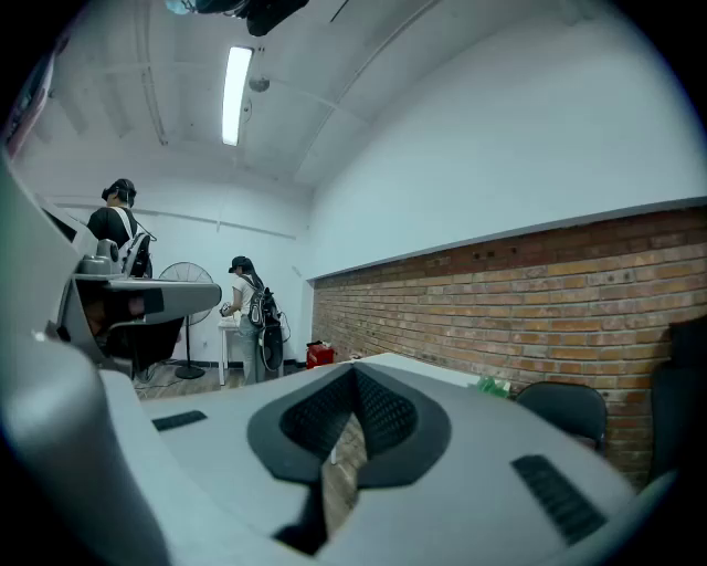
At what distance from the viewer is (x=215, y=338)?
1.870m

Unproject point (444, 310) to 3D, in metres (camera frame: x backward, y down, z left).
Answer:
(-0.878, 0.166, -0.520)

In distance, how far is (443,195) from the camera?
792mm

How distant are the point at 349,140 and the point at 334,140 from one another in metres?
0.197

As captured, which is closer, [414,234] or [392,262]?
[414,234]

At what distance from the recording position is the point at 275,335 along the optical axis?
1.638 meters

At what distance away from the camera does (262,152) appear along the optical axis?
1.881m

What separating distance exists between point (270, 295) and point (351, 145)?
2.073m

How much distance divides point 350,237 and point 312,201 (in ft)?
5.702

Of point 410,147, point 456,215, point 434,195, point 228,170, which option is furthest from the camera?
point 228,170

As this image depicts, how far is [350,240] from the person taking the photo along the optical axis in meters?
1.550

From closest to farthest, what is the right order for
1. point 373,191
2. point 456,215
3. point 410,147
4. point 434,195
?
point 456,215, point 434,195, point 410,147, point 373,191

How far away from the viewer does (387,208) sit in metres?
1.170

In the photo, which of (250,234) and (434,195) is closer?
(434,195)

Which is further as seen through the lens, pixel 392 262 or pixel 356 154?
pixel 356 154

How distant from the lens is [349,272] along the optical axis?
1.772 meters

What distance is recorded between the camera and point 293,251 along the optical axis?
256.8 cm

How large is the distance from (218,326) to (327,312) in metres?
1.303

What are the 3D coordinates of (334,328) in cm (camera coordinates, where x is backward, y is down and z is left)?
(-192.2, 56.6, 23.2)

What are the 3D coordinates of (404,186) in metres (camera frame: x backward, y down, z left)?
(-1.031, -0.653, -0.352)

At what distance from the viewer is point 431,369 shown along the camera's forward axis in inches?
32.06

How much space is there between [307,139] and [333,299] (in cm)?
211.6

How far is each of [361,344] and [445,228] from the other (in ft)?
3.821
